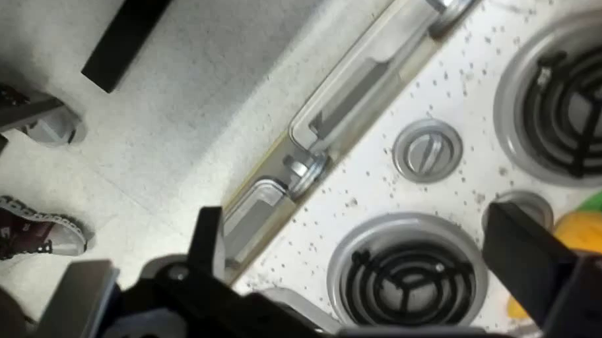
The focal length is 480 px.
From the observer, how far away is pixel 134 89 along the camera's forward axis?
0.971 meters

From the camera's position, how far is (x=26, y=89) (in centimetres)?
98.4

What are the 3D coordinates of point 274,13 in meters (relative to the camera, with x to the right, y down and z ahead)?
(-0.050, -0.292, 0.907)

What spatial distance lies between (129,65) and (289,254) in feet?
2.160

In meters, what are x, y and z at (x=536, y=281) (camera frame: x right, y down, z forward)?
(0.061, 0.029, 0.129)

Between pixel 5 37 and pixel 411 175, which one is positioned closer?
pixel 411 175

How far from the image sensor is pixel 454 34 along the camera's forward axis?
1.194 feet

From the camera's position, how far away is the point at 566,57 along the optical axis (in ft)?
1.178

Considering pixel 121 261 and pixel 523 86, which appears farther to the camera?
pixel 121 261

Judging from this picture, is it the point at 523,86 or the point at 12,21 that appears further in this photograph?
the point at 12,21

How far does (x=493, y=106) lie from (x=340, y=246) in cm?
16.8

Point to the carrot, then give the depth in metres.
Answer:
[592, 232], 0.370 metres

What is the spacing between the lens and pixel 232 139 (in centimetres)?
99.1

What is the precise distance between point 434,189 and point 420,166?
24mm

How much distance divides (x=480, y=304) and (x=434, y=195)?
10.6 cm

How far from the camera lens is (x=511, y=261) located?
142mm

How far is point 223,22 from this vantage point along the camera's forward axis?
918 mm

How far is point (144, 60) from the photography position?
950 millimetres
